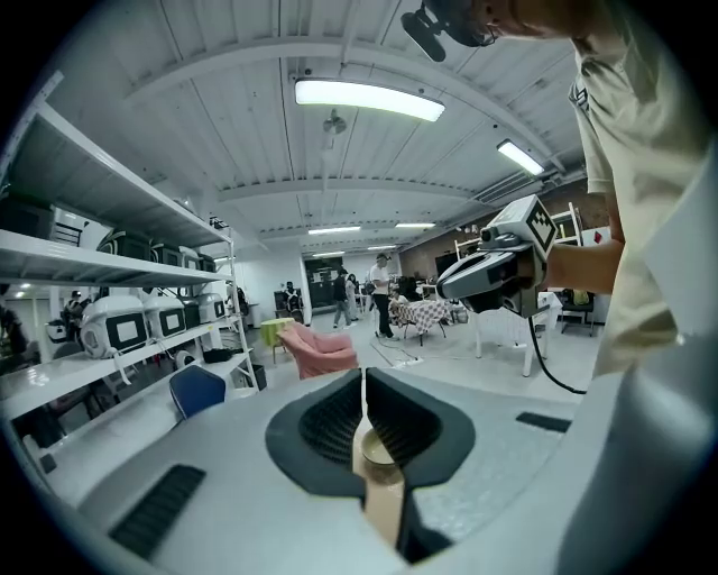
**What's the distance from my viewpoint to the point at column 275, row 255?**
4.99 m.

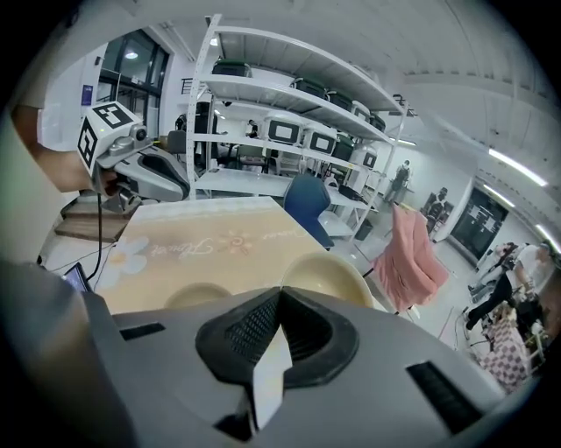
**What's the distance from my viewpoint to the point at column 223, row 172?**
1.29 m.

